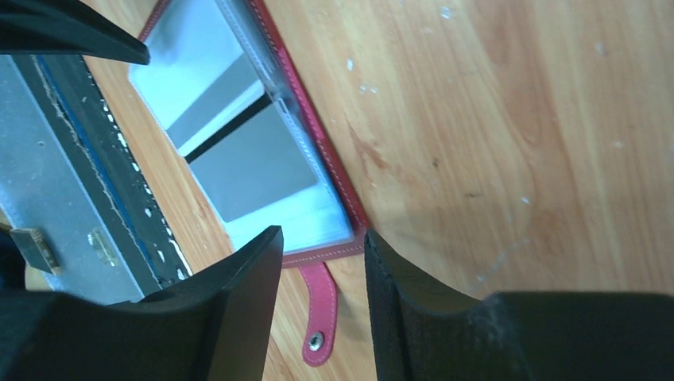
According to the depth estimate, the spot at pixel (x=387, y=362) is 8 cm from the camera.
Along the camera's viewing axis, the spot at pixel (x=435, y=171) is 13 cm out.
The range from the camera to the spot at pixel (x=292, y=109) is 15 cm.
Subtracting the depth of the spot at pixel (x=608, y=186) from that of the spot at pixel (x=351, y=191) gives 5 cm.
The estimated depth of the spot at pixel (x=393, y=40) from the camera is 12 cm.
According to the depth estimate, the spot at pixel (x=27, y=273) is 80 cm from the camera.
